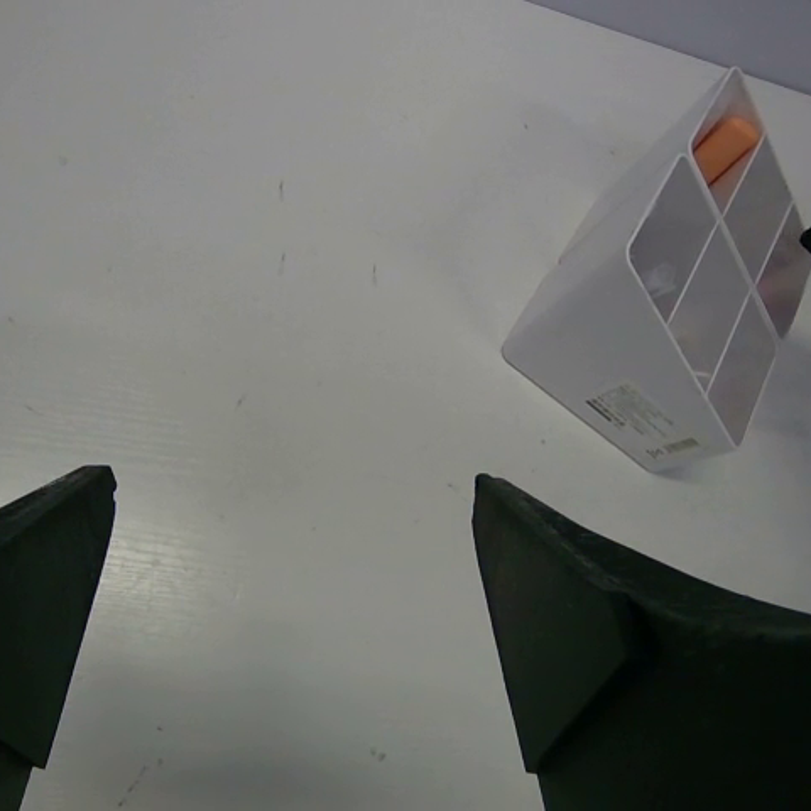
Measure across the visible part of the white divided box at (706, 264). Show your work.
Real size ≈ 21.5 cm
Edges: (596, 428), (777, 161)
Apparent size = √((777 - 596)² + (428 - 161)²) = 323 px
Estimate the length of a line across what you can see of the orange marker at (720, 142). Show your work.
Real size ≈ 2.7 cm
Edges: (711, 131), (737, 161)
Apparent size = √((737 - 711)² + (161 - 131)²) = 40 px
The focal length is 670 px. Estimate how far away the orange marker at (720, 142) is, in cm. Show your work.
Distance from the camera = focal length × real size / apparent size = 670 × 2.7 / 40 = 45.2 cm
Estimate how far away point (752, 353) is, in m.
0.428
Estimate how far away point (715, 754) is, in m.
0.062
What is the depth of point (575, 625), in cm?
9.0
